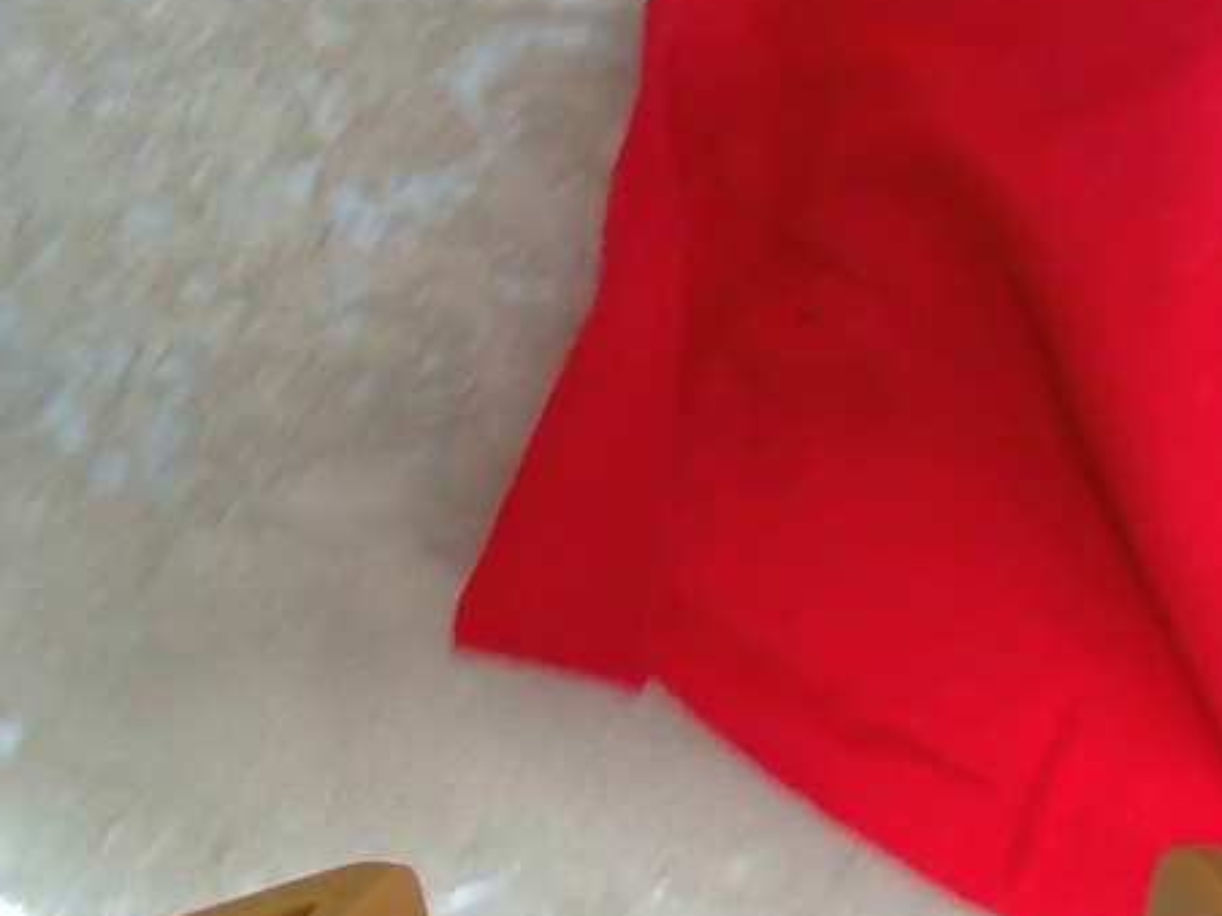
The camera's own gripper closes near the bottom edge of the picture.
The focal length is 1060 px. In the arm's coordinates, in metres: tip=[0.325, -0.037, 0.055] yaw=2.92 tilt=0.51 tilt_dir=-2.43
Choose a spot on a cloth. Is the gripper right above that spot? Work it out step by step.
Cloth: pixel (524, 619)
Spot straight below the gripper: (676, 776)
Gap right in the image ≈ -0.019 m
Gap up in the image ≈ 0.020 m
Image right, in the arm's axes = (cos(yaw), sin(yaw)) = (cos(2.92), sin(2.92)) = (-0.976, 0.220)
Image up, in the arm's axes = (-sin(yaw), cos(yaw)) = (-0.220, -0.976)
Move = gap right × image right + gap up × image up = -0.019 × (-0.976, 0.220) + 0.020 × (-0.220, -0.976) = (0.014, -0.024) m
New position = tip + move = (0.325, -0.037) + (0.014, -0.024) = (0.339, -0.061) m
Length of the move = √(0.014² + (-0.024)²) = 0.028 m
Lined up (within 0.02 m)? 0.028 ≥ 0.02, so no
